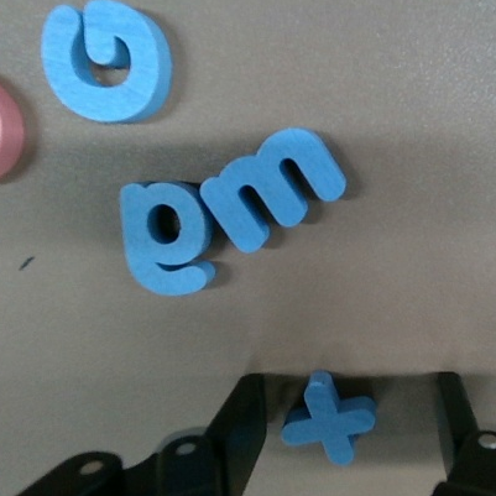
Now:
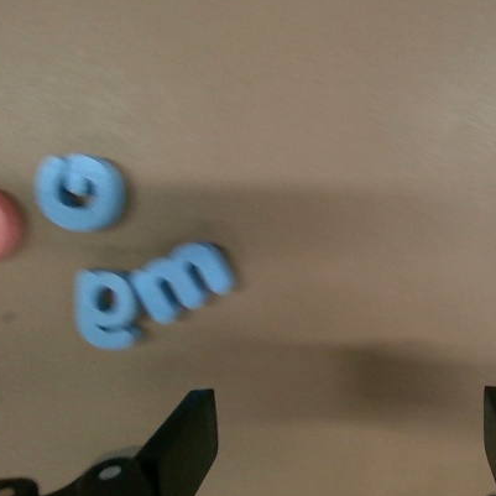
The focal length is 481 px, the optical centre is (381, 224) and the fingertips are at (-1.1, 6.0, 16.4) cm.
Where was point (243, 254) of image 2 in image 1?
[358, 142]
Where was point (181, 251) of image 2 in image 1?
[271, 142]
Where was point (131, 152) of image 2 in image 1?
out of view
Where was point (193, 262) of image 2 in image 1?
[291, 157]
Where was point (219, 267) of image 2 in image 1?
[328, 164]
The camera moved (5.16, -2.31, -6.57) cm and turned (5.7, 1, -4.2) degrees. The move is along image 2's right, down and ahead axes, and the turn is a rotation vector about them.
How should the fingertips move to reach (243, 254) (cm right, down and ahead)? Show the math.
In image 1: (358, 142)
Lens distortion: small
With the camera's turn undone = (358, 142) rotated by (-5.7, -1, 4.2) degrees = (354, 189)
Shift in x = 354 - 243 = 111 px
Pixels from centre = 354 - 381 = -27 px
Depth = (focal length * move right - pixels from centre * move ahead) / shift = (481 * 5.16 - (-27) * (-6.57)) / 111 = (2481.96 - 177.39) / 111 = 2304.57 / 111 = 20.8 cm
Right of the camera = (x - centre x) * depth / focal length = (243 - 381) * 20.8 / 481 = -6.0 cm
Down from the camera = (y - centre y) * depth / focal length = (254 - 224) * 20.8 / 481 = 1.3 cm
From the fingertips = (right, down, depth) - fingertips = (-6.0, 1.3, 20.8) - (-1.1, 6.0, 16.4) = (-4.9, -4.7, 4.4) cm
Between the fingers? no
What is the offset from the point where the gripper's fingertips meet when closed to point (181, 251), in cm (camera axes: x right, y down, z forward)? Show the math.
In image 1: (271, 142)
Lens distortion: small
With the camera's turn undone = (271, 142) rotated by (-5.7, -1, 4.2) degrees = (268, 182)
Shift in x = 268 - 181 = 87 px
Pixels from centre = 268 - 381 = -113 px
Depth = (focal length * move right - pixels from centre * move ahead) / shift = (481 * 5.16 - (-113) * (-6.57)) / 87 = (2481.96 - 742.41) / 87 = 1739.55 / 87 = 20.0 cm
Right of the camera = (x - centre x) * depth / focal length = (181 - 381) * 20.0 / 481 = -8.3 cm
Down from the camera = (y - centre y) * depth / focal length = (251 - 224) * 20.0 / 481 = 1.1 cm
From the fingertips = (right, down, depth) - fingertips = (-8.3, 1.1, 20.0) - (-1.1, 6.0, 16.4) = (-7.2, -4.9, 3.6) cm
Between the fingers? no
